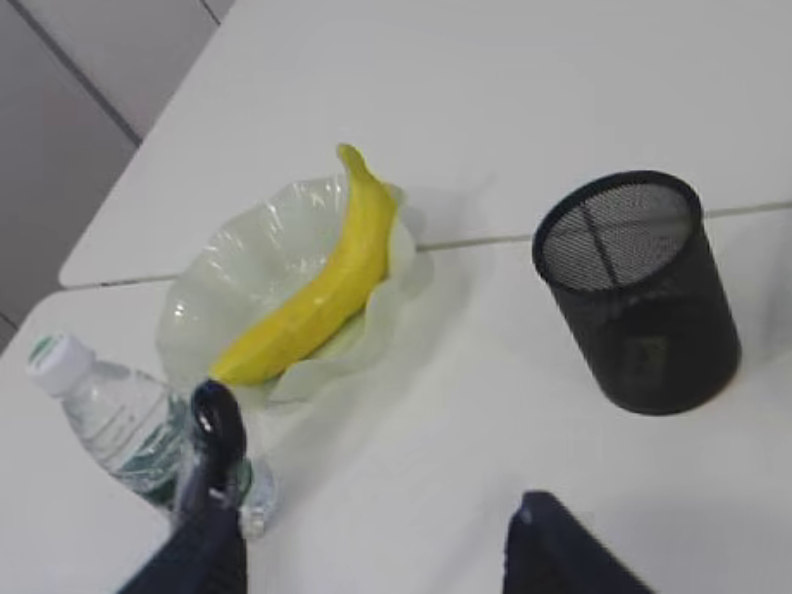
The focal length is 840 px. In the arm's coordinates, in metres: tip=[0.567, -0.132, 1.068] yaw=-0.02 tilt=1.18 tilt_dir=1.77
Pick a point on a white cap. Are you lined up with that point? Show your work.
White cap: at (61, 360)
Spot straight below the gripper: below the image
Gap right in the image: about -0.255 m
Gap up in the image: about 0.229 m
Image right, in the arm's axes = (cos(yaw), sin(yaw)) = (cos(-0.02), sin(-0.02)) = (1.000, -0.020)
Image up, in the arm's axes = (-sin(yaw), cos(yaw)) = (0.020, 1.000)
Move = gap right * image right + gap up * image up = -0.255 * (1.000, -0.020) + 0.229 * (0.020, 1.000) = (-0.250, 0.234) m
Target = tip + move = (0.567, -0.132) + (-0.250, 0.234) = (0.317, 0.102) m
Distance to move = sqrt((-0.250)^2 + 0.234^2) = 0.342 m
Lined up (within 0.02 m)? 0.342 >= 0.02, so no
